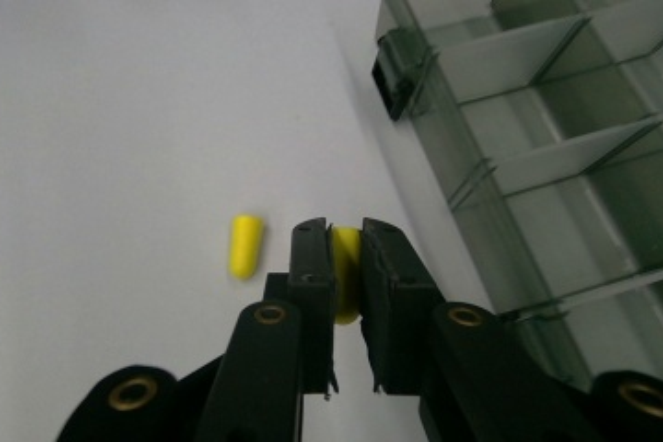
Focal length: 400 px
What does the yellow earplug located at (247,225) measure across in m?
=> It measures about 0.011 meters.
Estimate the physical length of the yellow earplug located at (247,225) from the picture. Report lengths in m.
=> I'd put the yellow earplug located at (247,225) at 0.024 meters.
